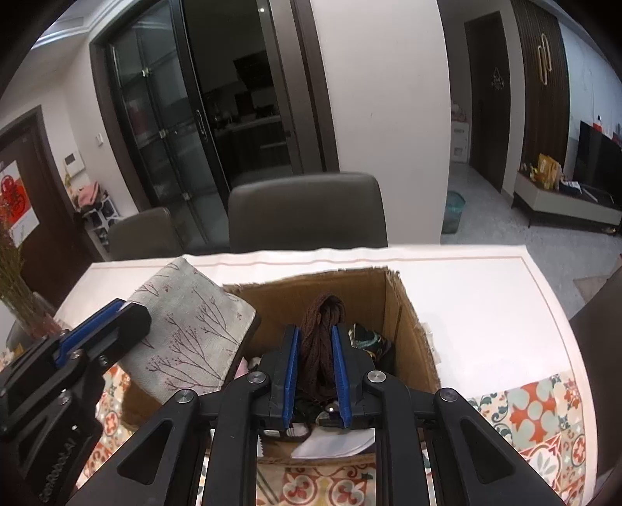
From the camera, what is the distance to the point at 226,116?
115.53 inches

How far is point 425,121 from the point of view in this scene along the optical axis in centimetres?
90.4

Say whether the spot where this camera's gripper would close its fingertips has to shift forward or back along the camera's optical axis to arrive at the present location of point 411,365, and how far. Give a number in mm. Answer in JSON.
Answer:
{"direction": "forward", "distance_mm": 31}

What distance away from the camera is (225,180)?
4.536 feet

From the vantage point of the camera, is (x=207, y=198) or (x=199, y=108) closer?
(x=199, y=108)

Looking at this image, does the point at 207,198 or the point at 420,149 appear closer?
the point at 420,149

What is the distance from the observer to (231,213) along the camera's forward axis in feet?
1.811

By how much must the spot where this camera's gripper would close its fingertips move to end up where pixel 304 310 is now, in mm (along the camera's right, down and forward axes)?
(-11, 4, 99)

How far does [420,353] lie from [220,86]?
149.02 inches

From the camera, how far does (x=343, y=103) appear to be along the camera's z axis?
3.026 feet

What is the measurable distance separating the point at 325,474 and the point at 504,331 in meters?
0.310

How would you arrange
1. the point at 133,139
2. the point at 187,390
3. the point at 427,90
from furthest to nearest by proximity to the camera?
1. the point at 133,139
2. the point at 427,90
3. the point at 187,390

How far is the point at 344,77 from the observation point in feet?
2.725

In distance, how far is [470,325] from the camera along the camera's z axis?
291 mm

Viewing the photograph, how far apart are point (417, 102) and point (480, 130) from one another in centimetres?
222.3

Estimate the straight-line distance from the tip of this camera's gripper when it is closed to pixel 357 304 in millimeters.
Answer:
103

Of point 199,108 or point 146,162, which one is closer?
point 199,108

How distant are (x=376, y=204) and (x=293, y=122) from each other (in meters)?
1.080

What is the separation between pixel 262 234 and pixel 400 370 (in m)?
0.448

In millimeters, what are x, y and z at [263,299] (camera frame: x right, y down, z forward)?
(-48, 29, 217)

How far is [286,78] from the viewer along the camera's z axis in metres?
1.027

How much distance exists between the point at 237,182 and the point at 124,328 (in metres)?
3.222

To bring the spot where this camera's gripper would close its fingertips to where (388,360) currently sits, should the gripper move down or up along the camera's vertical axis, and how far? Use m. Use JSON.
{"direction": "down", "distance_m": 0.050}

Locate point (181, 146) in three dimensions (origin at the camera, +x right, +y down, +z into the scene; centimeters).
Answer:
(-87.4, -79.7, 124.9)

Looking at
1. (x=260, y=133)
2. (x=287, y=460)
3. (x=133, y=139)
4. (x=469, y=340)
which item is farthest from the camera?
(x=260, y=133)

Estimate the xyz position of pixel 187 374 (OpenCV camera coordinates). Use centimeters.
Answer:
(-6.9, 5.7, 10.8)

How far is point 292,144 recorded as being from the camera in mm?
1344
